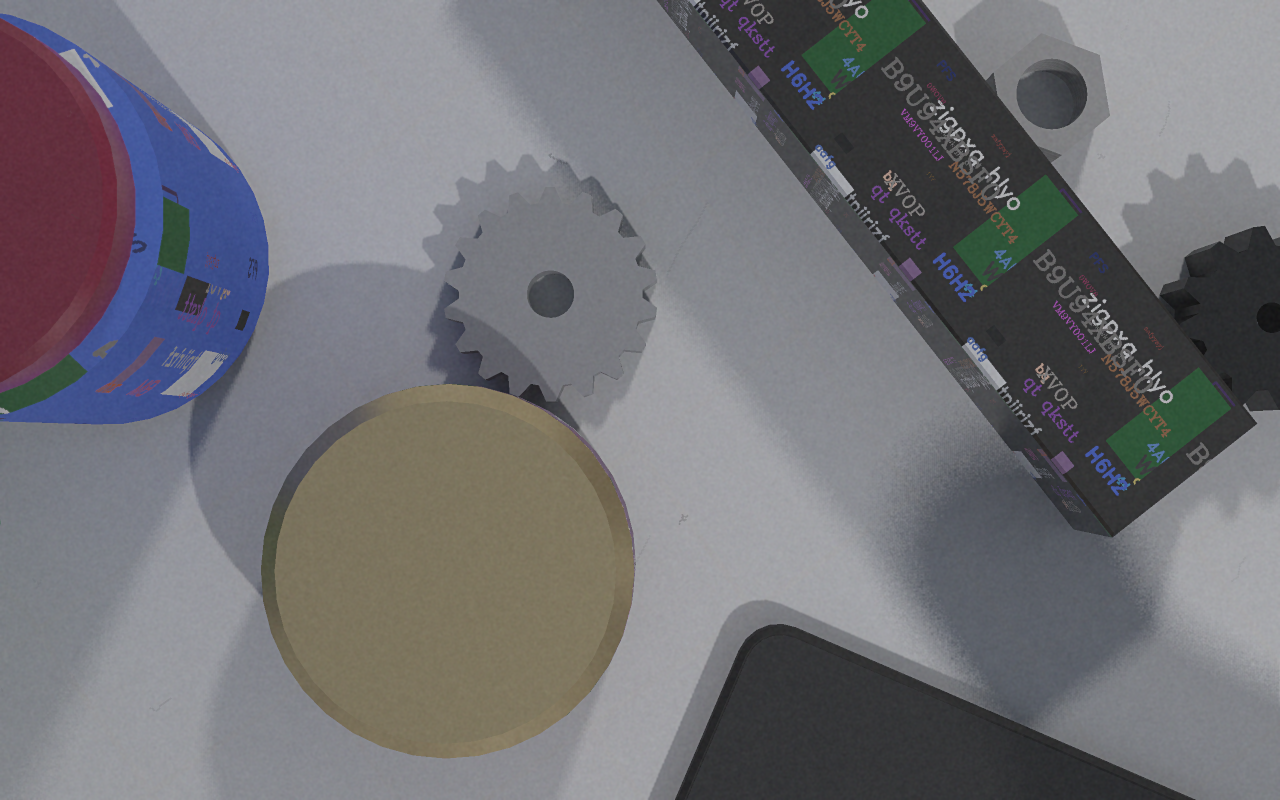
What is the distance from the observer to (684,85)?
1.393 feet

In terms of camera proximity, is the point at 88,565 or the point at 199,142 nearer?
the point at 199,142

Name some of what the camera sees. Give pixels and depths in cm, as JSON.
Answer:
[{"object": "gear", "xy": [537, 255], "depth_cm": 41.5}, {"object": "nut", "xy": [1075, 76], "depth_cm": 41.5}]

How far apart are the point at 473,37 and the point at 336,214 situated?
5.5 centimetres

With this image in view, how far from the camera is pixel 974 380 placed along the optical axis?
1.314 ft

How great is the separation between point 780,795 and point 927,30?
0.598 feet

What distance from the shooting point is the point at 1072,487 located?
1.265 feet

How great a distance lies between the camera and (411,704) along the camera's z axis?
38.7cm

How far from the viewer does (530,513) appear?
1.271 ft

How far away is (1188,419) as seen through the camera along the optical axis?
38.5 centimetres

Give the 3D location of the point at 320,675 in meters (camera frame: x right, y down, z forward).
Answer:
(-0.072, 0.062, 0.387)

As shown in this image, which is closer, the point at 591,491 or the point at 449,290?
the point at 591,491

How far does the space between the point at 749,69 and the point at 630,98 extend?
46 mm

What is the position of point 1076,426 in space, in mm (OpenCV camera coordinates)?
(98, 6, 385)

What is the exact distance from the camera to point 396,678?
0.387 m

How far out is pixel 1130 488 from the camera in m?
0.384

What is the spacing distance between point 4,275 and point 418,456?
0.108 m

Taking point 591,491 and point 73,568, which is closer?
point 591,491
